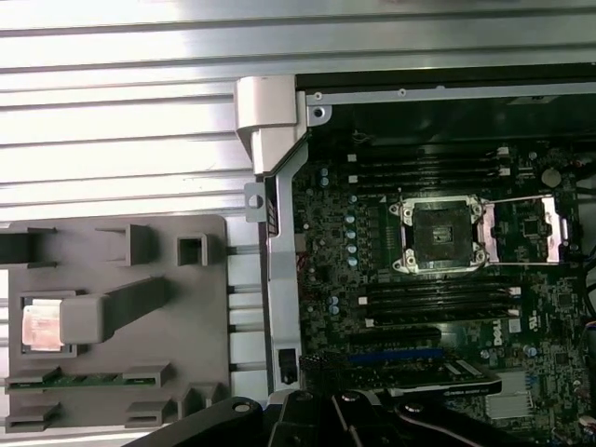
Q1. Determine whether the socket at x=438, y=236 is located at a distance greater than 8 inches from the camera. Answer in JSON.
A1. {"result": true}

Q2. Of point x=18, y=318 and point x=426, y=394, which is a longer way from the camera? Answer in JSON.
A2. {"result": "point x=18, y=318"}

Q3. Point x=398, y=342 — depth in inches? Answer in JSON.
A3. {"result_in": 14.2}

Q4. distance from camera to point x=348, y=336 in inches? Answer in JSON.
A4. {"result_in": 14.2}

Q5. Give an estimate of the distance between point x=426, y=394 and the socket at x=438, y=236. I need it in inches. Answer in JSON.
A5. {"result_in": 5.8}

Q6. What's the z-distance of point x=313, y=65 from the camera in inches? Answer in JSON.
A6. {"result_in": 15.3}

